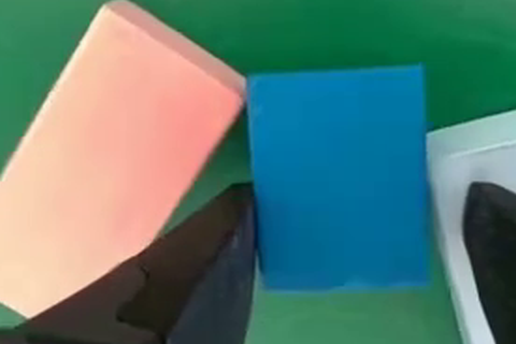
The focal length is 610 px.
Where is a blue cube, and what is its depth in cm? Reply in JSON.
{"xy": [339, 124], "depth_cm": 9.4}
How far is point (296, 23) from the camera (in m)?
0.11
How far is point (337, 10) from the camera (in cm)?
10.8
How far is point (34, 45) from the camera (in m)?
0.11
